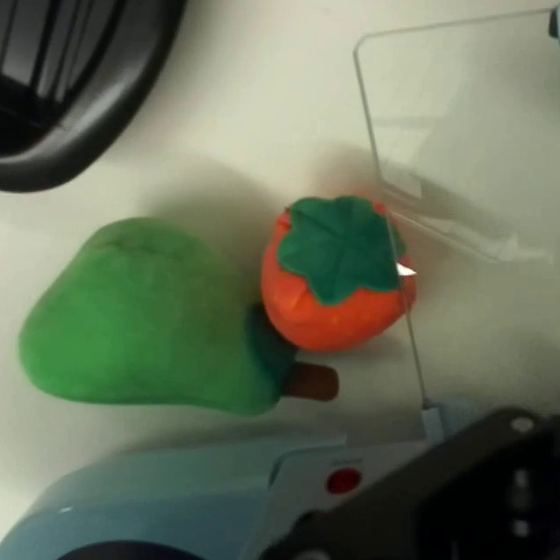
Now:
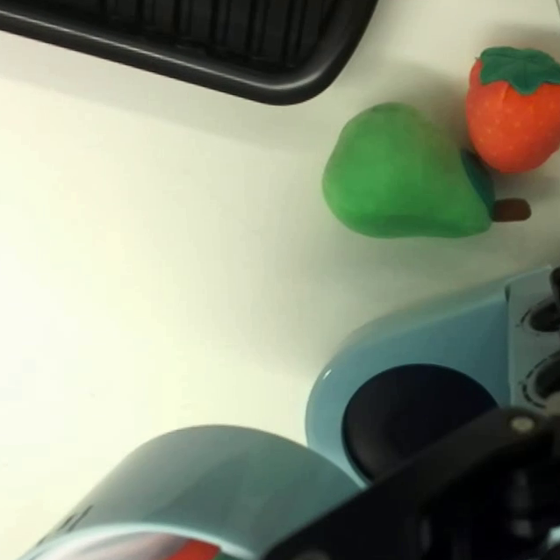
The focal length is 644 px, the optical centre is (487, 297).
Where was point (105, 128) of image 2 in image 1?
out of view
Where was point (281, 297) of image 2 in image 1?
[2, 403]
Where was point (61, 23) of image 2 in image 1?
out of view
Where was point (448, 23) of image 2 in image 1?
[271, 124]
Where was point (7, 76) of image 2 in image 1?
out of view
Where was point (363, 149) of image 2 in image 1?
[85, 303]
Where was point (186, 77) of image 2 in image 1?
out of view
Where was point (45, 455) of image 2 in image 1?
out of view
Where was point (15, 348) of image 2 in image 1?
out of view
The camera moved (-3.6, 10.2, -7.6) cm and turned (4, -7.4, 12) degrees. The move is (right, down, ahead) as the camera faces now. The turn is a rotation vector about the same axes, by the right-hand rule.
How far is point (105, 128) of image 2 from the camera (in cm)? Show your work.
Same point in image 1: out of view, so can't triangulate
Estimated depth ~ 33.5 cm
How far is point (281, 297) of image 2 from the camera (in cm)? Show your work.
Same point in image 1: (2, 403)
Lens distortion: small
With the camera's turn undone = (2, 403) rotated by (-4, 7.4, -12) degrees = (148, 524)
Shift in y = 524 - 297 = 227 px
Pixels from centre = 524 - 297 = 227 px
Depth = (focal length * move down - pixels from centre * move ahead) / shift = (644 * 10.2 - 227 * (-7.6)) / 227 = (6568.8 - (-1725.2)) / 227 = 8294 / 227 = 36.5 cm
